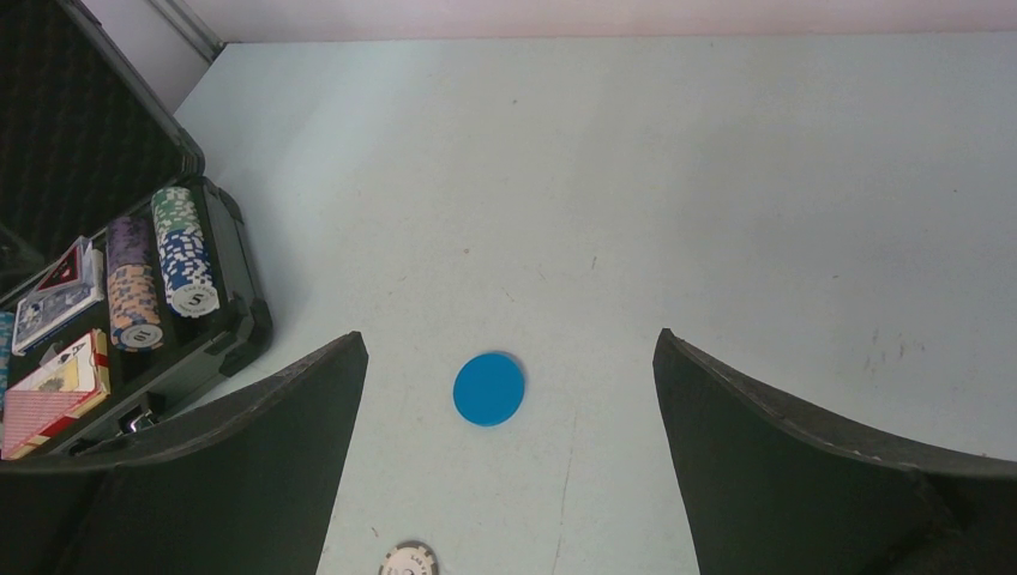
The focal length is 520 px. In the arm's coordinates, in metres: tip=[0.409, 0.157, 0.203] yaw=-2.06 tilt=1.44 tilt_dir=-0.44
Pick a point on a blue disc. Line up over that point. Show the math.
Blue disc: at (488, 389)
Going straight down, the gripper lands at: (616, 472)
Offset right in the picture: about -0.080 m
Offset up in the picture: about 0.059 m
Picture right, in the arm's axes = (cos(yaw), sin(yaw)) = (cos(-2.06), sin(-2.06)) = (-0.470, -0.883)
Picture up, in the arm's axes = (-sin(yaw), cos(yaw)) = (0.883, -0.470)
Move = offset right * picture right + offset up * picture up = -0.080 * (-0.470, -0.883) + 0.059 * (0.883, -0.470) = (0.090, 0.043) m
Target = tip + move = (0.409, 0.157) + (0.090, 0.043) = (0.499, 0.200) m
Length of the move = sqrt(0.090^2 + 0.043^2) = 0.100 m
Already lined up (within 0.02 m)? 0.100 >= 0.02, so no
